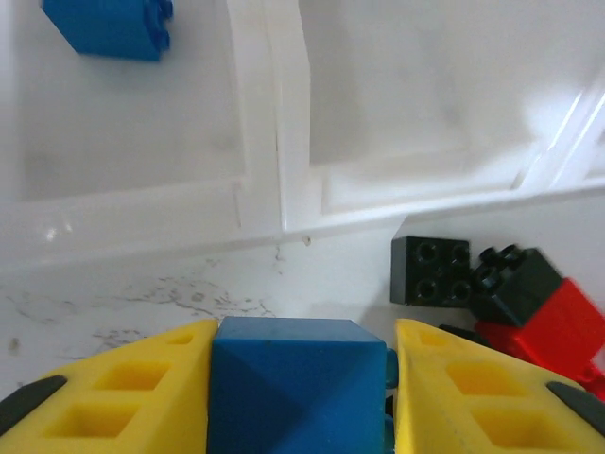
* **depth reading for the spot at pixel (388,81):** 7.7 in
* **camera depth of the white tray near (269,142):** 5.0 in
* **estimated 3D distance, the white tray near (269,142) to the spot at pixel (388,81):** 4.0 in
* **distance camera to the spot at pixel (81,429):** 2.4 in
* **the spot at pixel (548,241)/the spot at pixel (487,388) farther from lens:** the spot at pixel (548,241)
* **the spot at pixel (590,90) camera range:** 8.4 in
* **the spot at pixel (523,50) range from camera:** 8.3 in
